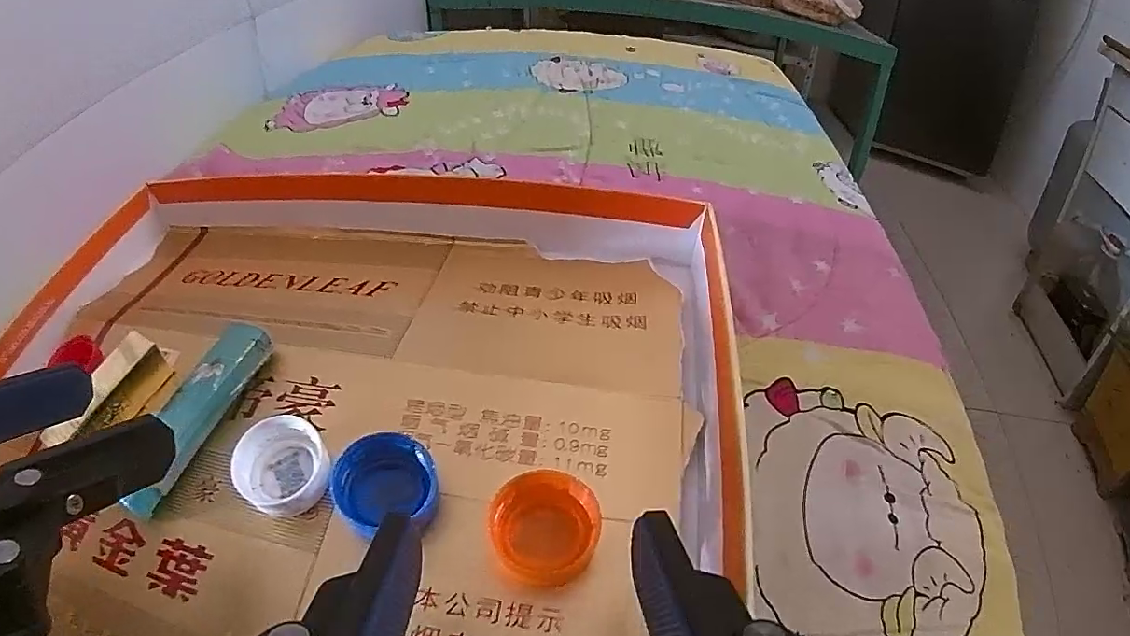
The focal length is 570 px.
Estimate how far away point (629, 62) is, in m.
0.489
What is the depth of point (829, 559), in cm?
15.4
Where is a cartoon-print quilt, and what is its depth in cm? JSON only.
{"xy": [863, 473], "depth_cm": 17.5}
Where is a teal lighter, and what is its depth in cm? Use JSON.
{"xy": [221, 403], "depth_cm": 17.9}
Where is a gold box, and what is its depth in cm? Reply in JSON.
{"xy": [131, 371], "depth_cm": 17.7}
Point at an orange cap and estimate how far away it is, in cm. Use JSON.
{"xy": [544, 527], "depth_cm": 15.7}
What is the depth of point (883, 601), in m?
0.142
